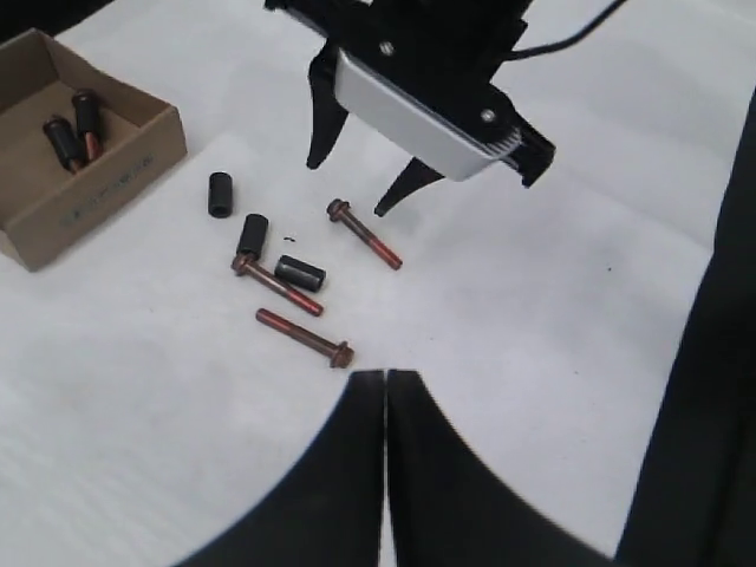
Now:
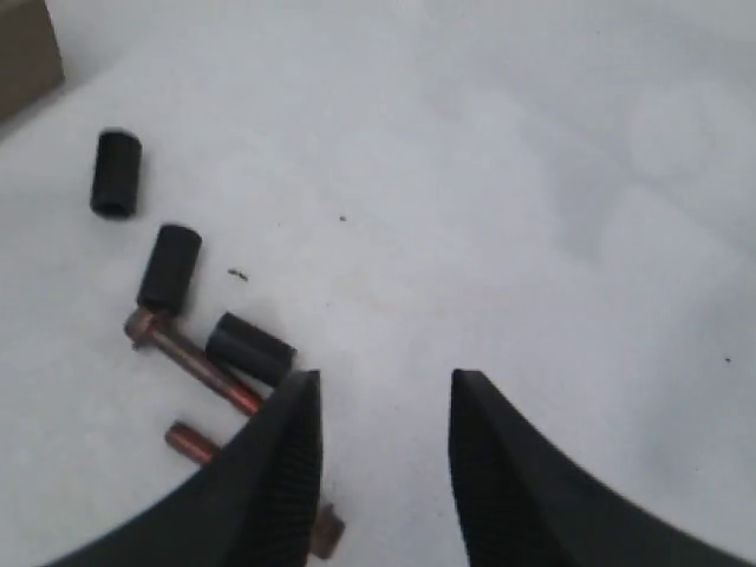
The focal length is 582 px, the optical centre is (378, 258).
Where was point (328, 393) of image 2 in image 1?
[345, 296]
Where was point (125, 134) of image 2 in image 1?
[224, 173]
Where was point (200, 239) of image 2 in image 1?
[268, 221]
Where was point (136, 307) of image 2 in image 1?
[236, 255]
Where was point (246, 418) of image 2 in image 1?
[299, 308]
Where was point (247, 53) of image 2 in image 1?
[285, 125]
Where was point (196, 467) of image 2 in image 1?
[273, 330]
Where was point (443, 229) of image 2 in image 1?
[410, 208]
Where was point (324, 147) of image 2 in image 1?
[333, 170]
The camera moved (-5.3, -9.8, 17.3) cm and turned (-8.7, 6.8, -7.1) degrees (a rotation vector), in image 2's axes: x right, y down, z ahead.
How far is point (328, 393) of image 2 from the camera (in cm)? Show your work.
In image 1: (345, 296)
Lens distortion: small
Corrected for the turn = (345, 296) rotated by (8.7, -6.8, 7.1) degrees = (276, 199)
Parallax in y = 199 - 393 = -194 px
Pixels from centre = 199 - 258 = -59 px
Depth = (focal length * move down - pixels from centre * move ahead) / parallax = (582 * (-9.8) - (-59) * 17.3) / (-194) = (-5703.6 - (-1020.7)) / (-194) = -4682.9 / (-194) = 24.1 cm
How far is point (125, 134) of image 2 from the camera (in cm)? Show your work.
In image 1: (224, 173)
Lens distortion: small
Corrected for the turn = (224, 173) rotated by (8.7, -6.8, 7.1) degrees = (158, 50)
Parallax in y = 50 - 134 = -84 px
Pixels from centre = 50 - 258 = -208 px
Depth = (focal length * move down - pixels from centre * move ahead) / parallax = (582 * (-9.8) - (-208) * 17.3) / (-84) = (-5703.6 - (-3598.4)) / (-84) = -2105.2 / (-84) = 25.1 cm
